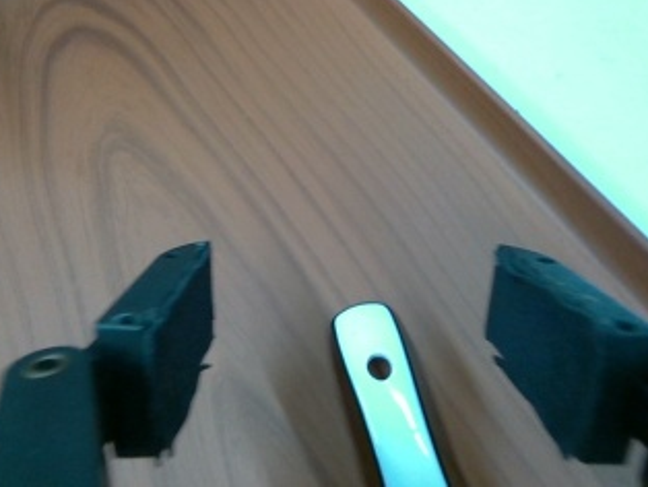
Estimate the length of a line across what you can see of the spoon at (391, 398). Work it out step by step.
True size: about 1.5 cm
Opposite edges: (360, 409), (416, 390)
Size in pixels = sqrt((416 - 360)^2 + (409 - 390)^2) = 59 px
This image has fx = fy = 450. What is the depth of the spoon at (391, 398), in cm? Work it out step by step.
Depth = focal length * true size / size in pixels = 450 * 1.5 / 59 = 11.4 cm
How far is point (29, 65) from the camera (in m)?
0.193
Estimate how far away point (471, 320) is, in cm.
12.5
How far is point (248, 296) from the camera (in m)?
0.136
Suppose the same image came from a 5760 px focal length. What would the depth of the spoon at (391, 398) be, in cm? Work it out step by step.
Depth = focal length * true size / size in pixels = 5760 * 1.5 / 59 = 146.4 cm
